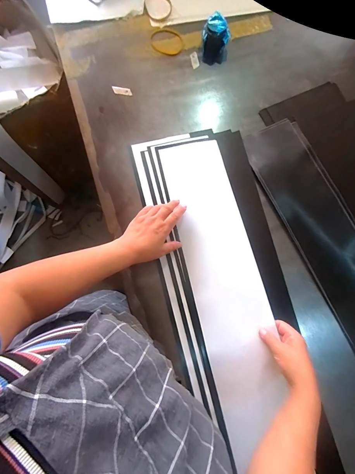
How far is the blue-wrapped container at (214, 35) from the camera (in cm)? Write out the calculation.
Endpoints: (216, 11), (216, 63)
True size: about 13.1 cm
Apparent size = 63 - 11 = 52 px
Focal length: about 240 px
Distance from the camera = focal length * true size / apparent size = 240 * 13.1 / 52 = 60.5 cm
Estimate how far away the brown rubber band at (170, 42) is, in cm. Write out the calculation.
Endpoints: (151, 43), (183, 43)
True size: about 8.8 cm
Apparent size = 183 - 151 = 32 px
Distance from the camera = focal length * true size / apparent size = 240 * 8.8 / 32 = 66.0 cm
